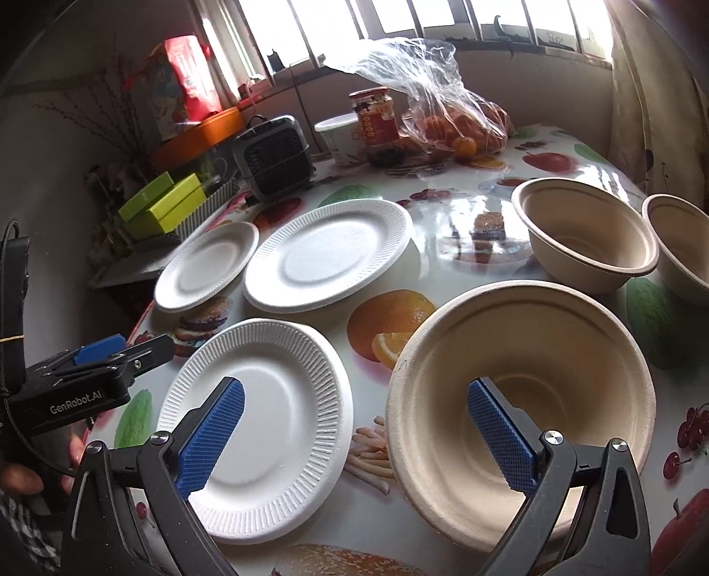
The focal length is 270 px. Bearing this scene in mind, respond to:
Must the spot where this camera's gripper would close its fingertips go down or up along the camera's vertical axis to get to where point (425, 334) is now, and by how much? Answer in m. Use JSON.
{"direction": "up", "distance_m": 0.021}

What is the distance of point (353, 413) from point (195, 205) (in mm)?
618

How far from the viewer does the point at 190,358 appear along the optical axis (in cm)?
21.4

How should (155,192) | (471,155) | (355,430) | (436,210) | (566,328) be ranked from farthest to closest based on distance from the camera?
(155,192) → (471,155) → (436,210) → (355,430) → (566,328)

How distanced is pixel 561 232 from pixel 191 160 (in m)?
0.804

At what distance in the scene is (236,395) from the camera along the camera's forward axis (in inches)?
4.01

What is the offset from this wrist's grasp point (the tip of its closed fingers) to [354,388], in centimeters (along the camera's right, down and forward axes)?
(-0.1, 1.9, 3.9)

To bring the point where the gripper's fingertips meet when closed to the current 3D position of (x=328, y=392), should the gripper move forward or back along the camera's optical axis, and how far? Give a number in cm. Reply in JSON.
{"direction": "forward", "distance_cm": 3.0}

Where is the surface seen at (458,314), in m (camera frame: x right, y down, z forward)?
(0.053, 0.007, 0.131)

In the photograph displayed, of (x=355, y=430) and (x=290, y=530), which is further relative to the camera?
(x=355, y=430)

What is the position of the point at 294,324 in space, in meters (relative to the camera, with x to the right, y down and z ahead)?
(-0.045, 0.017, 0.202)

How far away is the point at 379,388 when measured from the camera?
0.163m

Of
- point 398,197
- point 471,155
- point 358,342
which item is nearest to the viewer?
point 358,342

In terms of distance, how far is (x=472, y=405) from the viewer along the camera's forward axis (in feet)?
0.332

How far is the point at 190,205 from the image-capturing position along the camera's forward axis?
53.4 cm

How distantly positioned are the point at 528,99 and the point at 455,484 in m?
0.741

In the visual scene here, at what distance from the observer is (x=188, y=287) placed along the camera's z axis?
1.049 feet

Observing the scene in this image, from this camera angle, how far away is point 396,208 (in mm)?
266

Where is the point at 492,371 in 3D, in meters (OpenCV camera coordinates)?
(0.080, 0.041, 0.140)

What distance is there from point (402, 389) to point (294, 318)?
0.451 ft

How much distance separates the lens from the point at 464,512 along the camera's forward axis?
7.2cm

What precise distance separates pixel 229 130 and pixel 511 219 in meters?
0.722

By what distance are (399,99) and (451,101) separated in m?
0.235

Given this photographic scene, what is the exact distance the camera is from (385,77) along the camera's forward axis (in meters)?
0.357

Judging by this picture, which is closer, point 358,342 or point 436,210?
point 358,342

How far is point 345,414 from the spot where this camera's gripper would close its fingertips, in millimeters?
31

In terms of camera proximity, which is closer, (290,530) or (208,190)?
(290,530)
